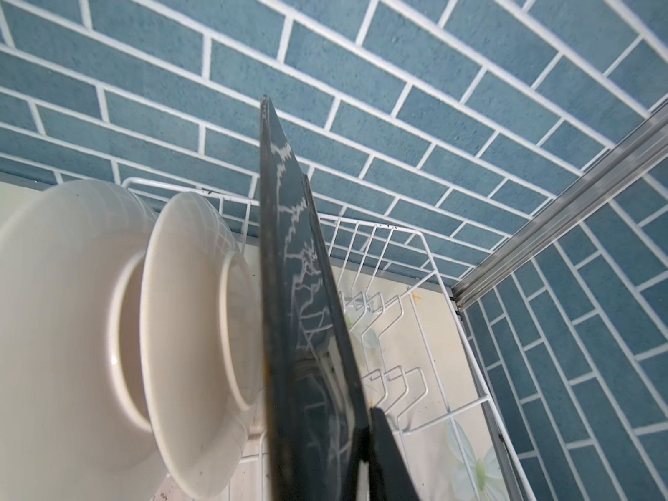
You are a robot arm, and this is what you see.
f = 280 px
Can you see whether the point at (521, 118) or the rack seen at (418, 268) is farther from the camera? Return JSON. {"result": "rack seen at (418, 268)"}
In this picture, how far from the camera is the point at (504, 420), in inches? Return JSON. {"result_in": 17.5}
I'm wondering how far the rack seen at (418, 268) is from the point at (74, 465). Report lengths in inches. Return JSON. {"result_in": 19.2}
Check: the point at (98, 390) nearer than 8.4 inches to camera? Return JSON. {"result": true}
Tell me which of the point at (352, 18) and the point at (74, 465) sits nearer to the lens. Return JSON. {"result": "point at (74, 465)"}
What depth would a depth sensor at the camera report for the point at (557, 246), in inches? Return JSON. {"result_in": 16.9}
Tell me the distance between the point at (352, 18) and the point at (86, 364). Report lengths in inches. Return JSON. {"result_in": 11.9}
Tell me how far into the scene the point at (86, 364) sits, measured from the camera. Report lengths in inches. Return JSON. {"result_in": 5.3}
